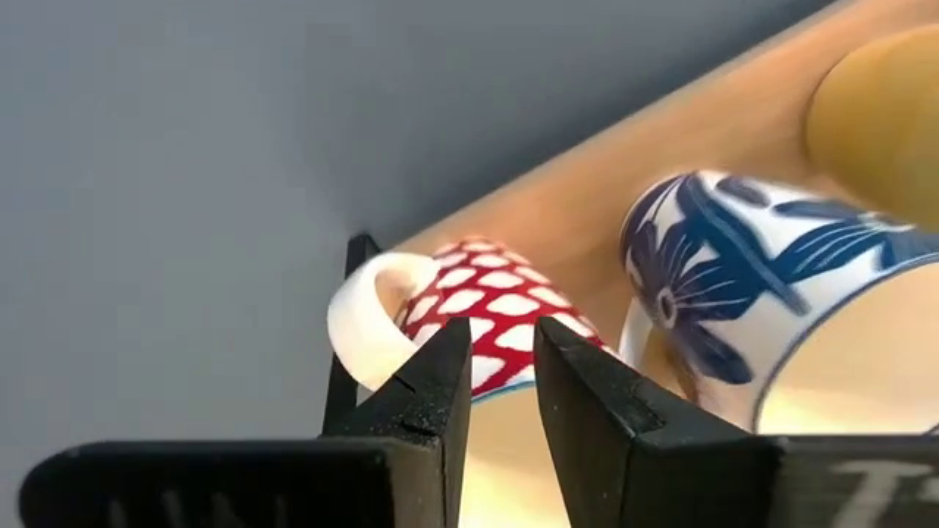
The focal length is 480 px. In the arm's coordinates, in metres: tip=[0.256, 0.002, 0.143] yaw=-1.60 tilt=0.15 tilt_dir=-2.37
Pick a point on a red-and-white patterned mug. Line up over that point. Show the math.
Red-and-white patterned mug: at (492, 310)
Spot straight below the gripper: (454, 166)
Offset right in the picture: about 0.003 m
Offset up in the picture: about -0.018 m
Picture right, in the arm's axes = (cos(yaw), sin(yaw)) = (cos(-1.60), sin(-1.60)) = (-0.029, -1.000)
Picture up, in the arm's axes = (-sin(yaw), cos(yaw)) = (1.000, -0.029)
Move = offset right * picture right + offset up * picture up = 0.003 * (-0.029, -1.000) + (-0.018) * (1.000, -0.029) = (-0.018, -0.002) m
Target = tip + move = (0.256, 0.002) + (-0.018, -0.002) = (0.238, 0.000) m
Distance to move = sqrt((-0.018)^2 + (-0.002)^2) = 0.018 m
Lined up already (within 0.02 m)? 0.018 < 0.02, so yes
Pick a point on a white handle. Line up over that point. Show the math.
White handle: at (360, 314)
Spot straight below the gripper: (454, 166)
Offset right in the picture: about -0.039 m
Offset up in the picture: about -0.012 m
Picture right, in the arm's axes = (cos(yaw), sin(yaw)) = (cos(-1.60), sin(-1.60)) = (-0.029, -1.000)
Picture up, in the arm's axes = (-sin(yaw), cos(yaw)) = (1.000, -0.029)
Move = offset right * picture right + offset up * picture up = -0.039 * (-0.029, -1.000) + (-0.012) * (1.000, -0.029) = (-0.011, 0.039) m
Target = tip + move = (0.256, 0.002) + (-0.011, 0.039) = (0.245, 0.041) m
Distance to move = sqrt((-0.011)^2 + 0.039^2) = 0.041 m
Lined up already (within 0.02 m)? 0.041 >= 0.02, so no
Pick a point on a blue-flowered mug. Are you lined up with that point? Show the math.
Blue-flowered mug: at (734, 279)
Spot straight below the gripper: (454, 166)
Offset right in the picture: about 0.080 m
Offset up in the picture: about -0.008 m
Picture right, in the arm's axes = (cos(yaw), sin(yaw)) = (cos(-1.60), sin(-1.60)) = (-0.029, -1.000)
Picture up, in the arm's axes = (-sin(yaw), cos(yaw)) = (1.000, -0.029)
Move = offset right * picture right + offset up * picture up = 0.080 * (-0.029, -1.000) + (-0.008) * (1.000, -0.029) = (-0.010, -0.080) m
Target = tip + move = (0.256, 0.002) + (-0.010, -0.080) = (0.246, -0.078) m
Distance to move = sqrt((-0.010)^2 + (-0.080)^2) = 0.081 m
Lined up (within 0.02 m)? 0.081 >= 0.02, so no
